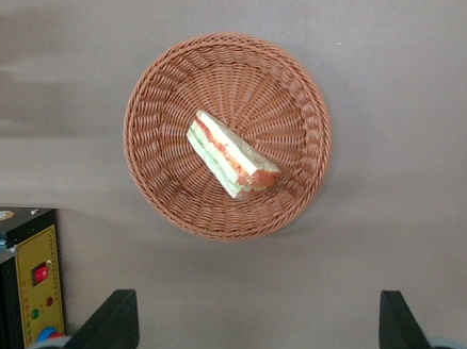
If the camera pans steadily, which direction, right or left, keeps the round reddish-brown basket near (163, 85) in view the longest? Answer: left
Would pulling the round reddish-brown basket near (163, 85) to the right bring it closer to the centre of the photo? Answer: yes
